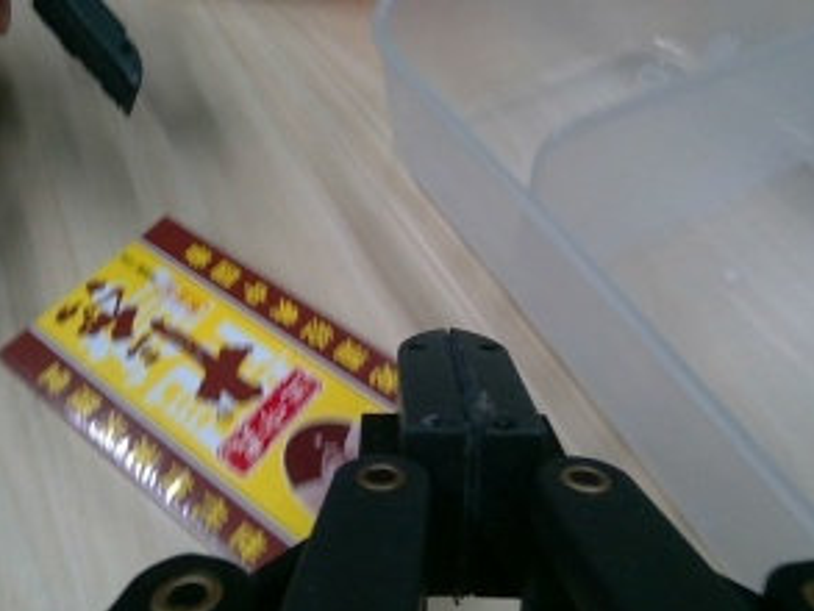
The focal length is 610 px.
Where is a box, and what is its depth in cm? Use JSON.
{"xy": [201, 404], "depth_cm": 14.1}
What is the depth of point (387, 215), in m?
0.204
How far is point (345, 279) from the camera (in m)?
0.190
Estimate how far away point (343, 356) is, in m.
0.147
